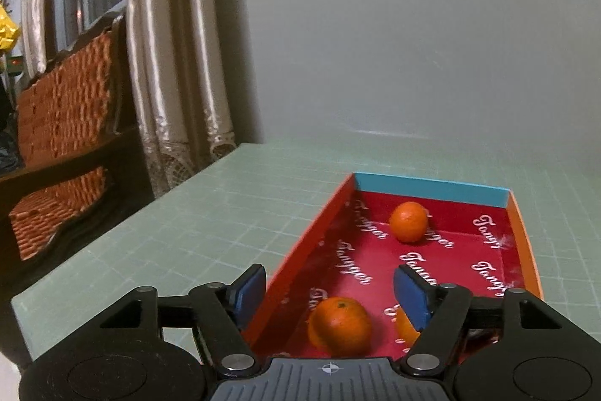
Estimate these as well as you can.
* **breadth of the small orange at column 409, row 222:** 1.5 inches.
* **the small orange at column 409, row 222 depth estimate:** 11.5 inches.
